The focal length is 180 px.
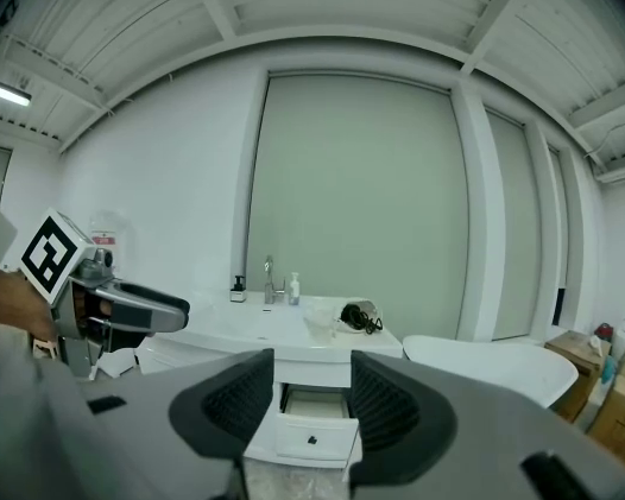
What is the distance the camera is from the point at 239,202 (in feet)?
3.538

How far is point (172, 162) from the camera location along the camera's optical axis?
1076 mm

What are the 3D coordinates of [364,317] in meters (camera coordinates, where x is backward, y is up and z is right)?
(-0.666, -0.267, 0.206)

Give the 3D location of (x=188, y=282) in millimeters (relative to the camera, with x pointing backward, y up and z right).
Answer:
(-1022, -200, -814)

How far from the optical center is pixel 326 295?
113.5 cm

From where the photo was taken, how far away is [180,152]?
3.527 feet

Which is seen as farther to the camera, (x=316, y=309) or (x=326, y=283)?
(x=326, y=283)

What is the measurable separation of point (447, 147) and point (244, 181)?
1.555 metres

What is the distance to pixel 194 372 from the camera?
64 millimetres

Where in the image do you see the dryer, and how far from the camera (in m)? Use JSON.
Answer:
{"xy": [355, 315], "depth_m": 0.682}

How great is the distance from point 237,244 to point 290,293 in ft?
1.559

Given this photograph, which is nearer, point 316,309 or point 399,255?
point 316,309

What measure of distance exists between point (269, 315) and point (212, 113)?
1.471 m

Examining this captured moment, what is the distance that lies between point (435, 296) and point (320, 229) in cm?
93.5

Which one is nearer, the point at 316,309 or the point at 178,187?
the point at 316,309

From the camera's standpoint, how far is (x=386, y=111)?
1174 millimetres

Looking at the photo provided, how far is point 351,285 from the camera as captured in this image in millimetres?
1129

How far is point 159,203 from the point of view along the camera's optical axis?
42.08 inches
